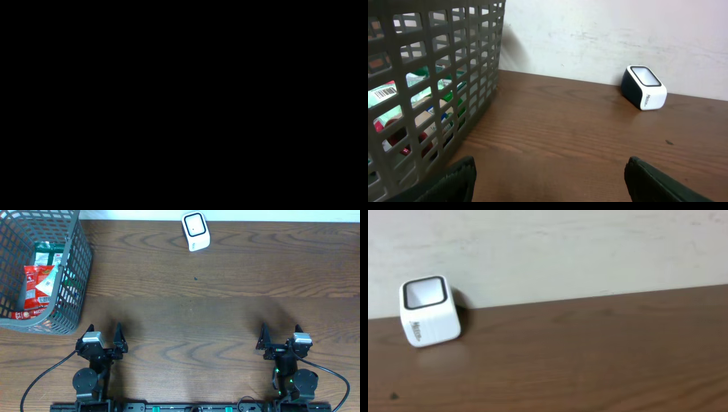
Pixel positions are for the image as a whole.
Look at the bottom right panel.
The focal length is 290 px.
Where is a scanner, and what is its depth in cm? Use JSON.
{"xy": [429, 311], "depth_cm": 46.8}
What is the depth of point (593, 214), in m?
0.522
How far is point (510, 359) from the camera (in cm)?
43.2
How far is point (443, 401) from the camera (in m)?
0.365
